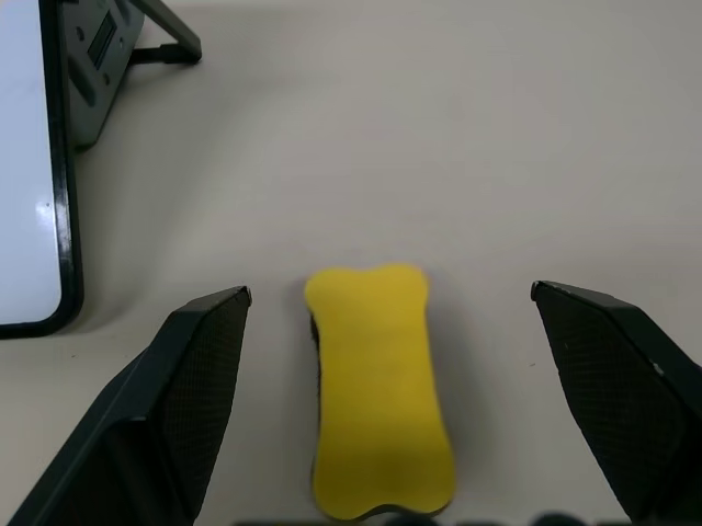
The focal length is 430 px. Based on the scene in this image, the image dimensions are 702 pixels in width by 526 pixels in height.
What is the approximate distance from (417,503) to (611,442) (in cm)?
5.1

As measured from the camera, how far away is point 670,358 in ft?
0.214

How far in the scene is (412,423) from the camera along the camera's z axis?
0.113m

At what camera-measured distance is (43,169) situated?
0.431 feet

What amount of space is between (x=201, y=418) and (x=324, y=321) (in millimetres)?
59

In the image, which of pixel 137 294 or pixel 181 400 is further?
pixel 137 294

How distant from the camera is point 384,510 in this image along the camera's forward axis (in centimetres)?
10.5

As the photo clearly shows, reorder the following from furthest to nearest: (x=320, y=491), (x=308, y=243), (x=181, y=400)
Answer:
(x=308, y=243) > (x=320, y=491) > (x=181, y=400)

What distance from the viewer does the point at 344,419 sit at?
0.371 feet

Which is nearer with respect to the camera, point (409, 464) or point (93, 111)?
point (409, 464)

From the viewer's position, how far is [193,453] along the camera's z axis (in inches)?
2.71

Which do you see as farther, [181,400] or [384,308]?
[384,308]

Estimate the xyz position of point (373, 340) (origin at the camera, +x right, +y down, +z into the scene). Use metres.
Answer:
(0.008, 0.023, 0.125)

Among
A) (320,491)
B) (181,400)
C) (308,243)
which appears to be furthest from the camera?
(308,243)

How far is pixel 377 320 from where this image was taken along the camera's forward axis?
0.420 feet

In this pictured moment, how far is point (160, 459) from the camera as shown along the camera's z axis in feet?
0.198

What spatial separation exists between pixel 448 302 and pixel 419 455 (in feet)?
0.167

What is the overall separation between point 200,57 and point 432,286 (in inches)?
6.69

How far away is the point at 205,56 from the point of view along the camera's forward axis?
227 mm

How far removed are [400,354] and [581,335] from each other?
0.168 ft

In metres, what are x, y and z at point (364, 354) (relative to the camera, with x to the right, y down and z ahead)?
(0.005, 0.026, 0.122)

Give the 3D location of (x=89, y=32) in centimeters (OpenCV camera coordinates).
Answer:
(-10.2, -9.2, 17.0)
